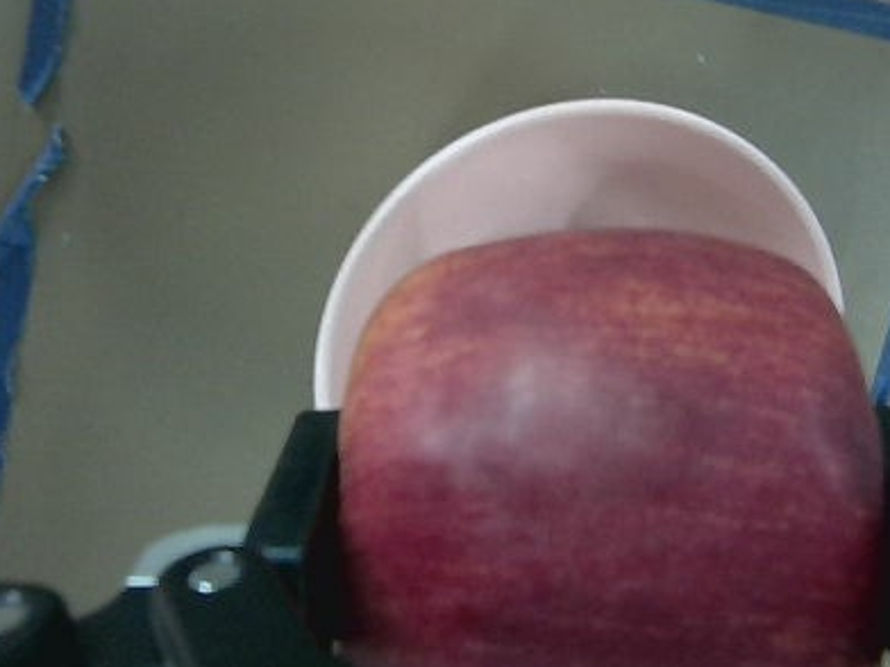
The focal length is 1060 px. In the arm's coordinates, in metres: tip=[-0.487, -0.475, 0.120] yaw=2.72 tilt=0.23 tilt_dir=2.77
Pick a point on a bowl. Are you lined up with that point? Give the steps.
Bowl: pixel (450, 214)
Where the gripper would land: (592, 464)
Offset right in the picture ≈ -0.007 m
Offset up in the picture ≈ 0.021 m
Picture right, in the arm's axes = (cos(yaw), sin(yaw)) = (cos(2.72), sin(2.72)) = (-0.912, 0.409)
Picture up, in the arm's axes = (-sin(yaw), cos(yaw)) = (-0.409, -0.912)
Move = offset right * picture right + offset up * picture up = -0.007 * (-0.912, 0.409) + 0.021 * (-0.409, -0.912) = (-0.002, -0.022) m
New position = tip + move = (-0.487, -0.475) + (-0.002, -0.022) = (-0.489, -0.497) m
Distance to move = sqrt((-0.002)^2 + (-0.022)^2) = 0.022 m
Lined up (within 0.02 m)? 0.022 >= 0.02, so no
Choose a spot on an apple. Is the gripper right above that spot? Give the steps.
Apple: pixel (611, 448)
Where the gripper would land: (592, 464)
Offset right in the picture ≈ -0.006 m
Offset up in the picture ≈ 0.015 m
Picture right, in the arm's axes = (cos(yaw), sin(yaw)) = (cos(2.72), sin(2.72)) = (-0.912, 0.409)
Picture up, in the arm's axes = (-sin(yaw), cos(yaw)) = (-0.409, -0.912)
Move = offset right * picture right + offset up * picture up = -0.006 * (-0.912, 0.409) + 0.015 * (-0.409, -0.912) = (-0.001, -0.016) m
New position = tip + move = (-0.487, -0.475) + (-0.001, -0.016) = (-0.488, -0.491) m
Distance to move = sqrt((-0.001)^2 + (-0.016)^2) = 0.016 m
Lined up (within 0.02 m)? 0.016 < 0.02, so yes
